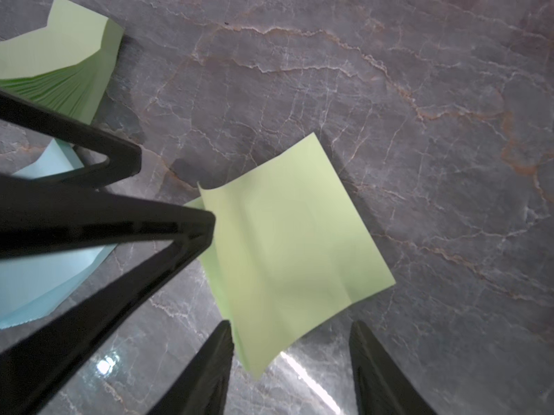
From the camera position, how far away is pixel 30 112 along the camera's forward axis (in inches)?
3.62

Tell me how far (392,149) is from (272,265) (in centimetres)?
8.5

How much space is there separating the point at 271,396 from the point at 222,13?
0.693 ft

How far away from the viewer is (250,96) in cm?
13.9

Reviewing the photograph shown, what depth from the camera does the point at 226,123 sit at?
0.464ft

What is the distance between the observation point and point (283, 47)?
13.5 centimetres

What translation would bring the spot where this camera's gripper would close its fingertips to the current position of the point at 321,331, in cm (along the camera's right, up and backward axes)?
(1.8, -1.2, -2.7)

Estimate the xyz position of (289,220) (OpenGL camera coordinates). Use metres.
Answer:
(0.007, -0.006, -0.128)

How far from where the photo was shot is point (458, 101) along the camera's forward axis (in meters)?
0.111

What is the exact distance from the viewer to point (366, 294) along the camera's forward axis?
118mm

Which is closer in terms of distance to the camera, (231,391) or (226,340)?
(226,340)

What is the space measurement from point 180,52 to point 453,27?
0.516 ft

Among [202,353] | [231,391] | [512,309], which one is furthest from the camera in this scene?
[231,391]

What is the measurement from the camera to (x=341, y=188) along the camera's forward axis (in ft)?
0.400

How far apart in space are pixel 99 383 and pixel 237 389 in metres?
0.092

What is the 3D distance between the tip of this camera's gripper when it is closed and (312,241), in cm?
4.4

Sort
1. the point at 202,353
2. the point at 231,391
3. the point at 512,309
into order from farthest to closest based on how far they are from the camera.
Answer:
1. the point at 231,391
2. the point at 512,309
3. the point at 202,353

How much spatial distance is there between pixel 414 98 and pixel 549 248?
0.292 ft

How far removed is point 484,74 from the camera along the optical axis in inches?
4.29

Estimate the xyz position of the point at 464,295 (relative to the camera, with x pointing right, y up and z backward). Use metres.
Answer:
(0.089, -0.039, -0.107)

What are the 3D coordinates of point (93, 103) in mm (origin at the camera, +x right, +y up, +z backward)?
(-124, 66, -164)

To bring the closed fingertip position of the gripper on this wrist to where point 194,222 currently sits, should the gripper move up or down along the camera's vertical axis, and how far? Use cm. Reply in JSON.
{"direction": "up", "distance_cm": 4.3}

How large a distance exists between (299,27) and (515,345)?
18.6 cm

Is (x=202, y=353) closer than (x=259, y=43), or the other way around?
(x=202, y=353)

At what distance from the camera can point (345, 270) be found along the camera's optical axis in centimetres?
12.0

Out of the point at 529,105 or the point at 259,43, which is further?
the point at 259,43

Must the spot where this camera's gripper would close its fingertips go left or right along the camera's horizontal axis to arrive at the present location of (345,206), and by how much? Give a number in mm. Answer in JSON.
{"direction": "right", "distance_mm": 30}
